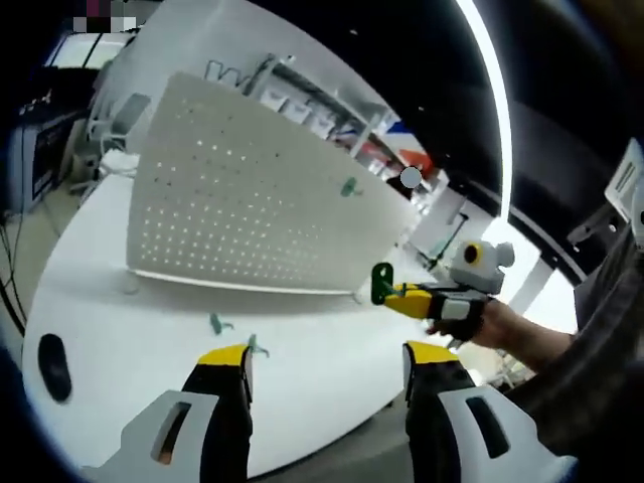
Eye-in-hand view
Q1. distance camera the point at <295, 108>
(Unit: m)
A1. Its depth is about 1.881 m.

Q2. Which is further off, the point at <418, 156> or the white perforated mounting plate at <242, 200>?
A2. The point at <418, 156>, I'd say.

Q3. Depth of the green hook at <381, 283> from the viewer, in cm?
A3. The green hook at <381, 283> sits about 19.8 cm away.

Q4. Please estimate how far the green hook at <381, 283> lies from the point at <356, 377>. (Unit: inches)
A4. Approximately 13.5 in.

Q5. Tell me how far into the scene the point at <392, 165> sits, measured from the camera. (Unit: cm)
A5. Somewhere near 364.5 cm.

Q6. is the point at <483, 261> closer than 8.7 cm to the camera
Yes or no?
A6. No

